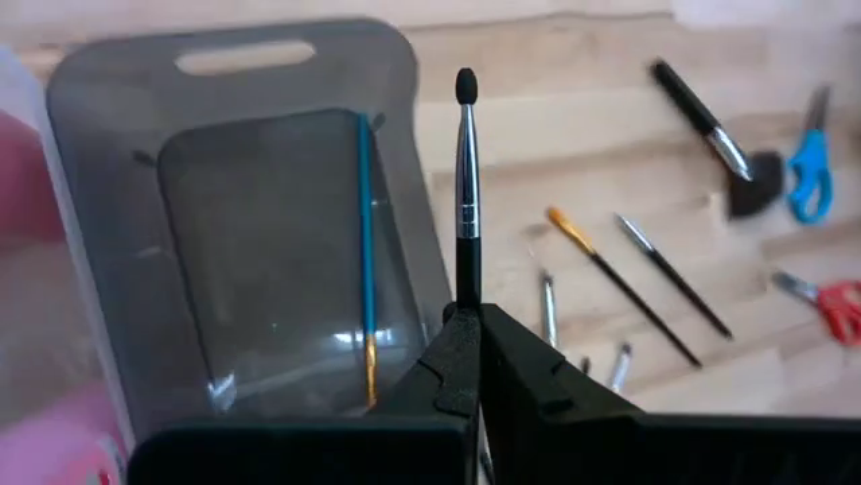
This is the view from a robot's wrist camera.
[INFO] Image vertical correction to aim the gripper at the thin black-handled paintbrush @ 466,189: up
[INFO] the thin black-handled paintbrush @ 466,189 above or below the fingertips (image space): above
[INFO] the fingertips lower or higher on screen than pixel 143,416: higher
